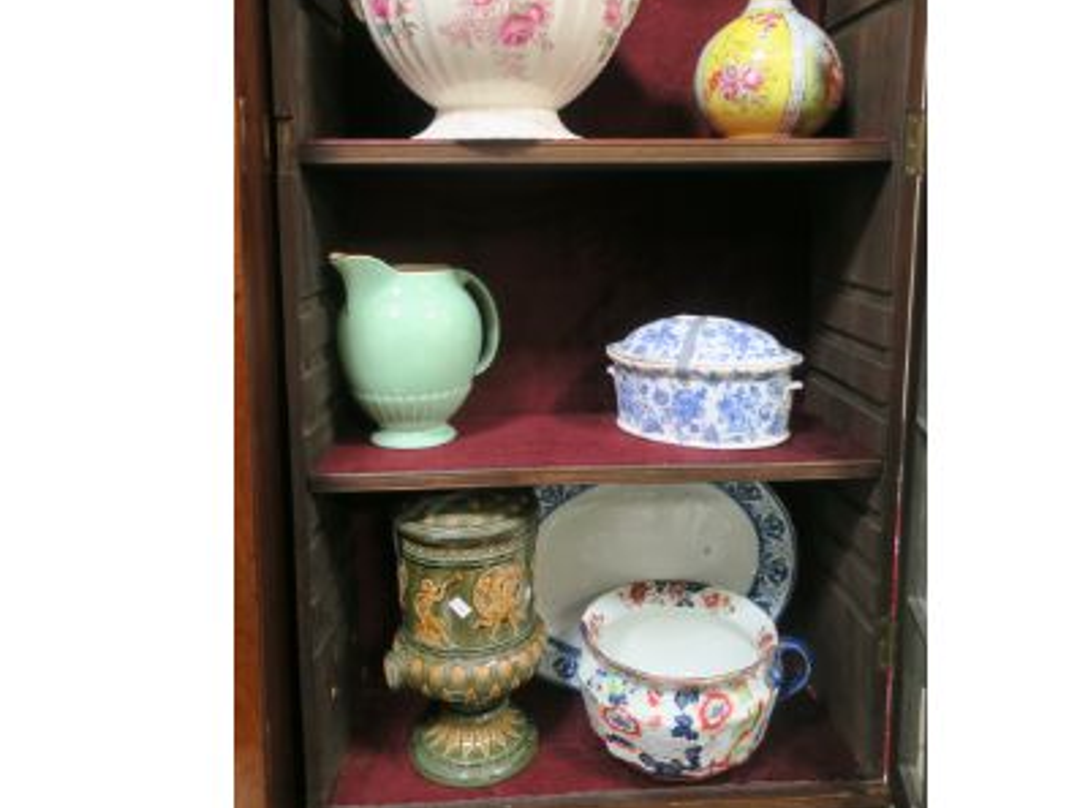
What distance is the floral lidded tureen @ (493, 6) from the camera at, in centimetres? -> 100 cm
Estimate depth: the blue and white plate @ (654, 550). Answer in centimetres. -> 135 cm
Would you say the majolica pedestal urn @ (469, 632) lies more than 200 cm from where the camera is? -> nope
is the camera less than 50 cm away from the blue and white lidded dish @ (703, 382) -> nope
